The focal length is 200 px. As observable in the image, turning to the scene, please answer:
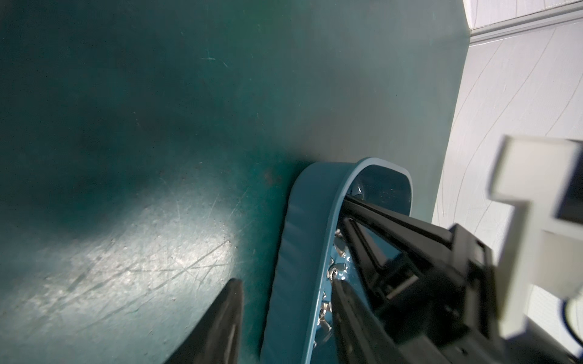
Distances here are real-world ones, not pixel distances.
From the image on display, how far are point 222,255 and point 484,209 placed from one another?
718mm

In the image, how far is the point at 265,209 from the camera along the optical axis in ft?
0.59

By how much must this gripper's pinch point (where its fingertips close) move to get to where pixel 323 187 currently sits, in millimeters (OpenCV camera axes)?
(26, -43, 65)

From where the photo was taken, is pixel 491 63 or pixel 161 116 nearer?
pixel 161 116

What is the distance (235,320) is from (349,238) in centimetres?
10.8

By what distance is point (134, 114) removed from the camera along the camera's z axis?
11.0 cm

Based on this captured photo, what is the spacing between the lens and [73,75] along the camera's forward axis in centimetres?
9.3

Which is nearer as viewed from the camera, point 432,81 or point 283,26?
point 283,26

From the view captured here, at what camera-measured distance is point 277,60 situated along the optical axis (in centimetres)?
16.4

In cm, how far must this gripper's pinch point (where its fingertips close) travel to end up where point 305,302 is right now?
6.6

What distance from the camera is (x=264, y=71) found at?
6.22 inches

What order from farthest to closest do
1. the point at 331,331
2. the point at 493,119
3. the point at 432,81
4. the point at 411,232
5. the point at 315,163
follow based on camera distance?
the point at 493,119
the point at 432,81
the point at 331,331
the point at 315,163
the point at 411,232

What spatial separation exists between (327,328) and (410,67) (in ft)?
1.28

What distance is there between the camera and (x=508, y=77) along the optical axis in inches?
21.38

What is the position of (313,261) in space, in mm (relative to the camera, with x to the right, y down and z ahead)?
(18, 58, 151)

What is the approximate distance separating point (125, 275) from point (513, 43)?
900mm

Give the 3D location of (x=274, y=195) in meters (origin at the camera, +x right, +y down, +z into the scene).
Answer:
(-0.013, 0.015, 0.184)

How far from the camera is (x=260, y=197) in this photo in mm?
174

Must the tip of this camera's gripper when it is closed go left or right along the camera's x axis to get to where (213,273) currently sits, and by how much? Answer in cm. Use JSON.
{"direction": "left", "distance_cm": 5.8}

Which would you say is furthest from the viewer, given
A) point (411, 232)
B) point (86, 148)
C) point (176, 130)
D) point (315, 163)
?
point (315, 163)

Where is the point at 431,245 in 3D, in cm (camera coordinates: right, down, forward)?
(9.7, 4.3, 13.9)

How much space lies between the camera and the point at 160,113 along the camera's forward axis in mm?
118

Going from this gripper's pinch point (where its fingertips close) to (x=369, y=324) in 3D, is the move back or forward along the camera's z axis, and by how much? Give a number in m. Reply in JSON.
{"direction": "back", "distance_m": 0.029}

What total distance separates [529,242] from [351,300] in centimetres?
10.1

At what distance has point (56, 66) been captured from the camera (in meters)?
0.09

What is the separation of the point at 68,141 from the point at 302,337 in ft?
0.58

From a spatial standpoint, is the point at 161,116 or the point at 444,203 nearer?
the point at 161,116
